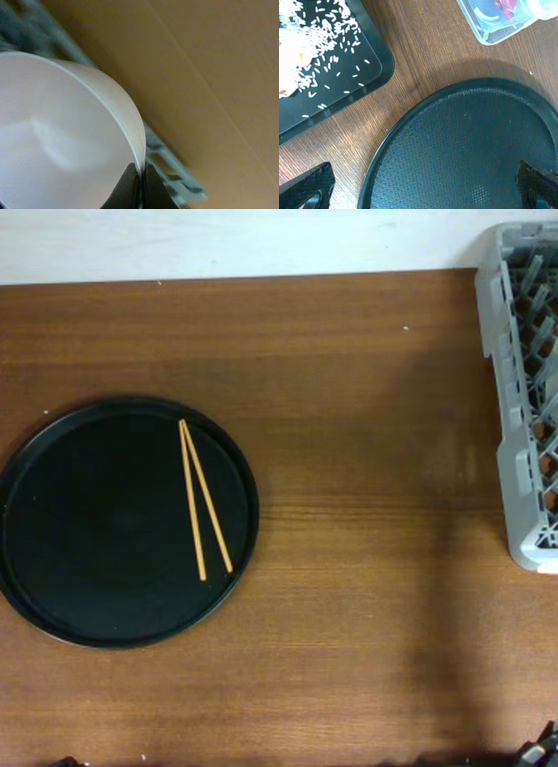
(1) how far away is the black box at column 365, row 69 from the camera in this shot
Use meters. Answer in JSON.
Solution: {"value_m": 0.230}
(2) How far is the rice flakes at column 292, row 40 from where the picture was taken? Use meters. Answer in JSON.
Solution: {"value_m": 0.204}
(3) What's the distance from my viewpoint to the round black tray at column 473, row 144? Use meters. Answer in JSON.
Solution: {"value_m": 0.279}
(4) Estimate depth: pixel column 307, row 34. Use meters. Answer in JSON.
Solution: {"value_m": 0.208}
